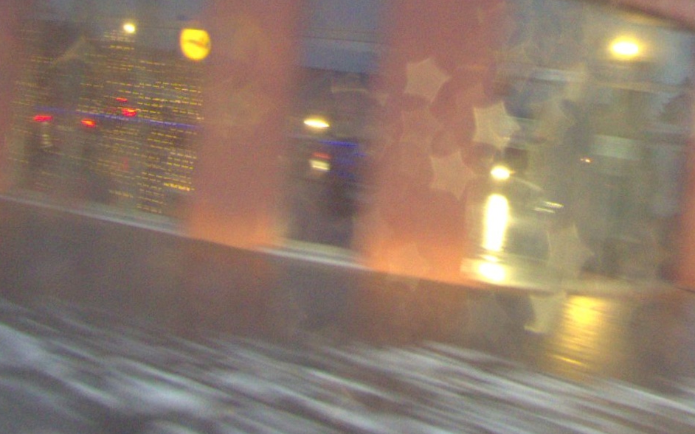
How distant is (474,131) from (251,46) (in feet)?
7.99

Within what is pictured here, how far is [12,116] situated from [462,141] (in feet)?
18.8

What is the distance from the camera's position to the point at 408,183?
6.97 metres

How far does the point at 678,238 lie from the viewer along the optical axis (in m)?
8.48

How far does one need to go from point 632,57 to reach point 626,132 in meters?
1.99

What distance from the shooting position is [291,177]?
746 cm

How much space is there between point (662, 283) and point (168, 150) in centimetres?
595

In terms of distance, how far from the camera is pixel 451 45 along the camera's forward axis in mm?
6809

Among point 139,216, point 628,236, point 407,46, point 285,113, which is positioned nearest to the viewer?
point 407,46

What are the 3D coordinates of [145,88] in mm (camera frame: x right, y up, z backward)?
(-2265, 1415, -8367)

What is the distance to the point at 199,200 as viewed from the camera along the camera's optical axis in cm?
776

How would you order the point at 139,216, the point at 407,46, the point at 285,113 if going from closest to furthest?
the point at 407,46 → the point at 285,113 → the point at 139,216

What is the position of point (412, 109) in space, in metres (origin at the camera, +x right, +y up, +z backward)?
(0.63, 1.00, -6.89)

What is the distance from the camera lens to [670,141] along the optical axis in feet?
27.4

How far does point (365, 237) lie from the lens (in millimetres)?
7149

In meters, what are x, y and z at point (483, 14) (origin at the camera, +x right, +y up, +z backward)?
(1.31, 1.87, -6.75)

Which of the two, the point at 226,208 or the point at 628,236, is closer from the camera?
the point at 226,208

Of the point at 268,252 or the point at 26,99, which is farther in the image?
the point at 26,99

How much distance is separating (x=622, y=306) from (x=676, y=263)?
5.83 feet

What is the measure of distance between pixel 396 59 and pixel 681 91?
138 inches

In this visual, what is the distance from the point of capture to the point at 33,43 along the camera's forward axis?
9.27m

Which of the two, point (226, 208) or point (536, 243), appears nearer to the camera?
point (226, 208)

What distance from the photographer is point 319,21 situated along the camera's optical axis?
7.24 m
